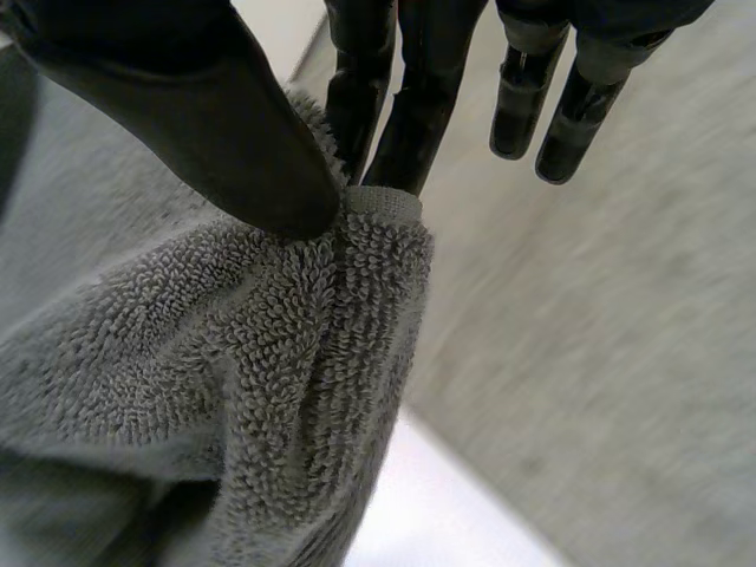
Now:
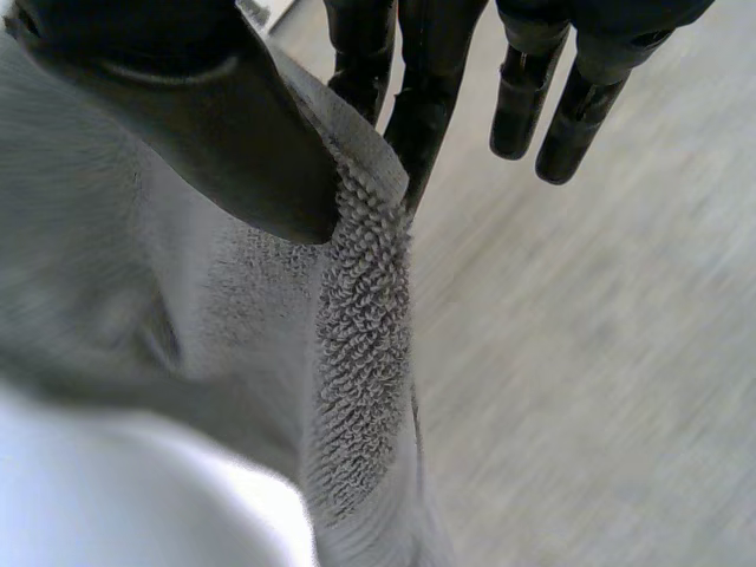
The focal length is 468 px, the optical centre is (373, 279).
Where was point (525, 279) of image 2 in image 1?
[594, 225]
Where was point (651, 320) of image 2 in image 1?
[726, 244]
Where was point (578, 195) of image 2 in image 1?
[635, 136]
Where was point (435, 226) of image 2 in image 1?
[500, 191]
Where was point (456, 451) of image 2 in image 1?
[553, 391]
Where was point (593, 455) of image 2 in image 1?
[685, 377]
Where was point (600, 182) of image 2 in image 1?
[656, 120]
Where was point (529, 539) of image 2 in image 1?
[634, 459]
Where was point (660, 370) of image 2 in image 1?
[742, 289]
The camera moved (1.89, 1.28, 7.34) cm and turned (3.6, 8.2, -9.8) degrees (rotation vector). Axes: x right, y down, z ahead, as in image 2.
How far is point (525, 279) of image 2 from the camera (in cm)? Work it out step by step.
Same point in image 1: (594, 225)
Lens distortion: small
With the camera's turn undone = (594, 225) rotated by (-3.6, -8.2, 9.8) degrees = (520, 287)
Disparity in y = 287 - 279 = 8 px, too small to triangulate
Depth ~ 58.6 cm
